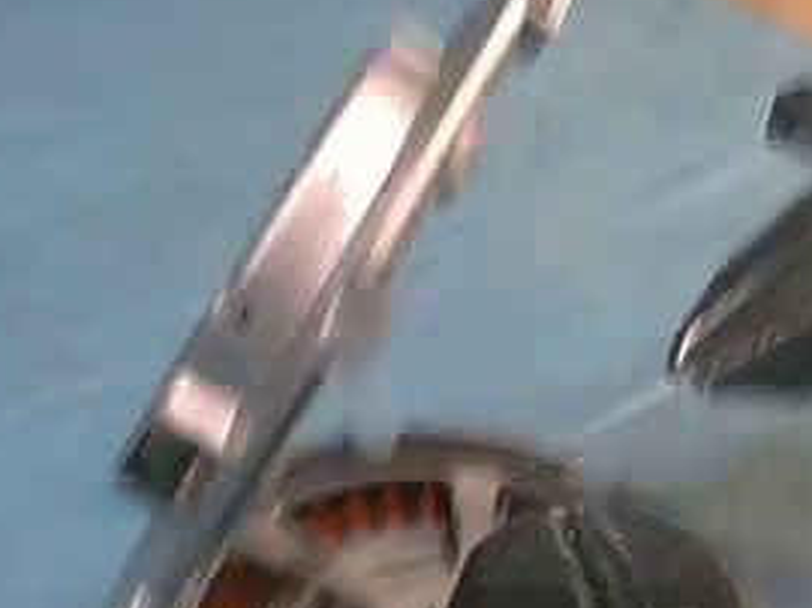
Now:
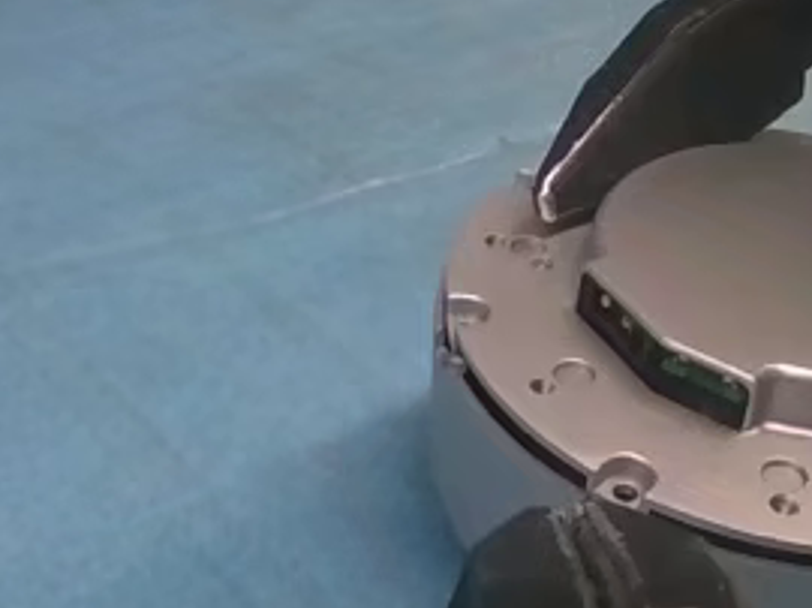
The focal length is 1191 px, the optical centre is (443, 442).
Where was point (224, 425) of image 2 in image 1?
out of view
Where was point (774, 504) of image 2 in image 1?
out of view
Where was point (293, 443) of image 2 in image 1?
out of view
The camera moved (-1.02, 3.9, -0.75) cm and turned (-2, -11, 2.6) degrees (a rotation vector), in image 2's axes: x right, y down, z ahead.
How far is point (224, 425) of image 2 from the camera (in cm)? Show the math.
Same point in image 1: out of view, so can't triangulate
Depth ≈ 19.8 cm
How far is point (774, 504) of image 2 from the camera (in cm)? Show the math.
Same point in image 1: out of view, so can't triangulate
Depth ≈ 13.3 cm
